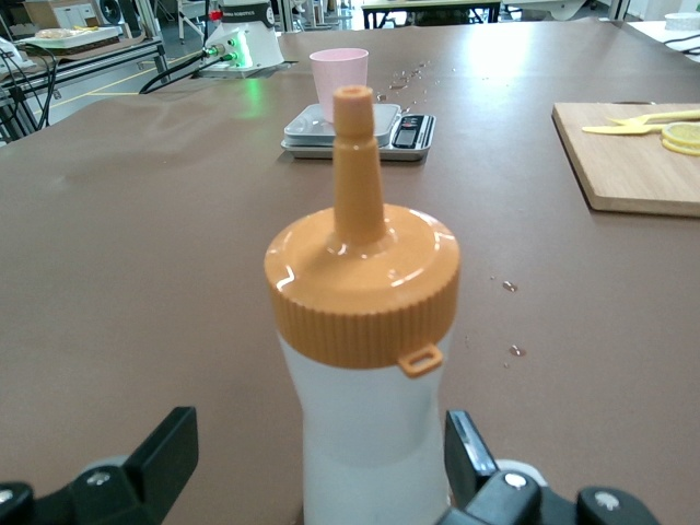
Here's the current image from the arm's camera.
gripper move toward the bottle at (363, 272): 13 mm to the right, 65 mm up and 56 mm back
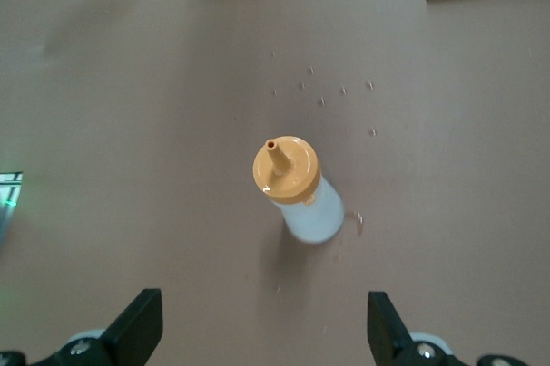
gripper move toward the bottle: 9 mm to the right, 44 mm up and 114 mm forward
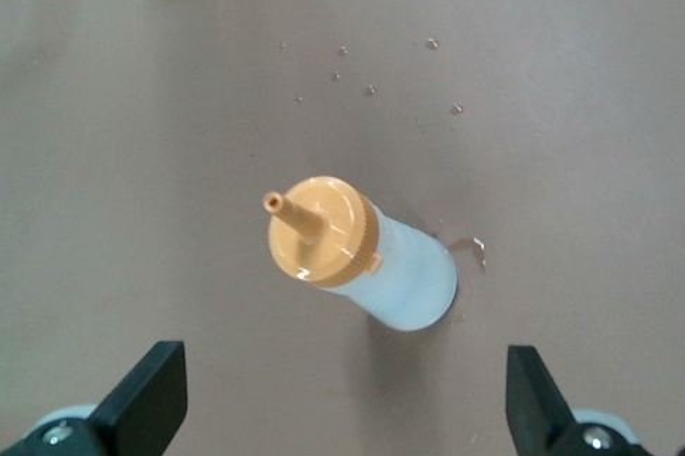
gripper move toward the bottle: 13 mm to the left, 8 mm up and 97 mm forward
